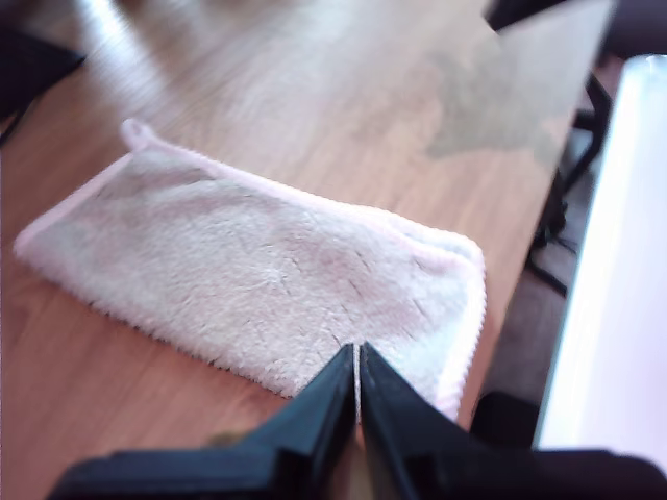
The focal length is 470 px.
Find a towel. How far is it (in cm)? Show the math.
Position in the image: (255, 273)
Edges: (59, 204), (473, 351)
Size in the image = √((473 - 59)² + (351 - 204)²) = 439 px
Physical size ≈ 28.9 cm
Depth = focal length × physical size / size in the image = 470 × 28.9 / 439 = 30.9 cm
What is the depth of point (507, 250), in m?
0.312
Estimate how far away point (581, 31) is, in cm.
45.8
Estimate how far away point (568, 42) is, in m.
0.448
